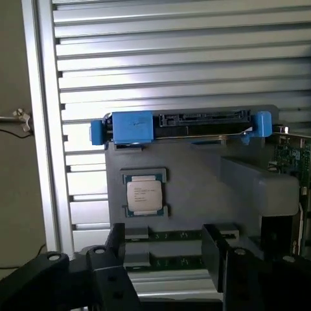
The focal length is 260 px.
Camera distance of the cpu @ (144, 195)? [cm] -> 30.9 centimeters from the camera.
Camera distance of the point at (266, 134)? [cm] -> 16.0 centimeters from the camera.
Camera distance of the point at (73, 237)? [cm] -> 33.3 centimeters from the camera.
